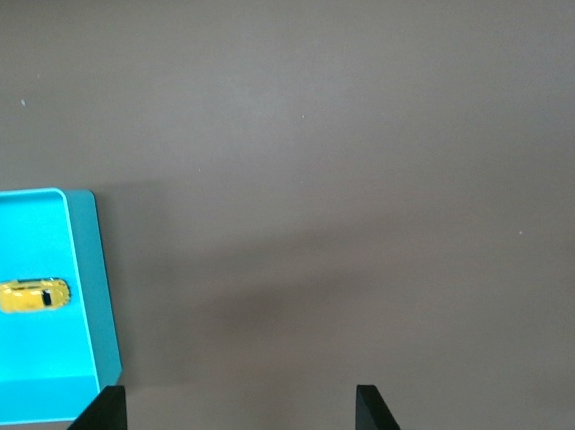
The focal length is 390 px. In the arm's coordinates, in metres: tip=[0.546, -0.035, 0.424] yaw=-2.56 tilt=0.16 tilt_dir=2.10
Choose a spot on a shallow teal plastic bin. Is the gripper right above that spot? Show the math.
Shallow teal plastic bin: pixel (93, 291)
Where the gripper would land: (261, 224)
Error right in the image ≈ -0.210 m
Error up in the image ≈ -0.069 m
Image right, in the arm's axes = (cos(yaw), sin(yaw)) = (cos(-2.56), sin(-2.56)) = (-0.836, -0.549)
Image up, in the arm's axes = (-sin(yaw), cos(yaw)) = (0.549, -0.836)
Move = error right × image right + error up × image up = -0.210 × (-0.836, -0.549) + (-0.069) × (0.549, -0.836) = (0.138, 0.173) m
Target = tip + move = (0.546, -0.035) + (0.138, 0.173) = (0.684, 0.138) m
Length of the move = √(0.138² + 0.173²) = 0.221 m
Lined up (within 0.02 m)? 0.221 ≥ 0.02, so no
